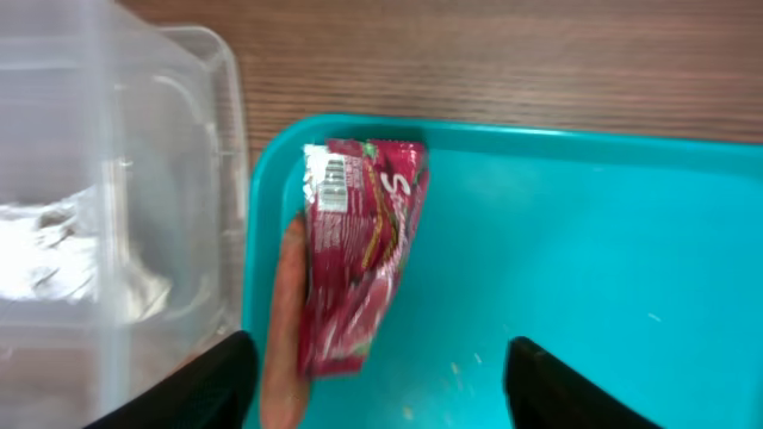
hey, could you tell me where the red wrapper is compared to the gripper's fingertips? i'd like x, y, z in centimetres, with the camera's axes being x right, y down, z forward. (-0.7, -5.4, 10.7)
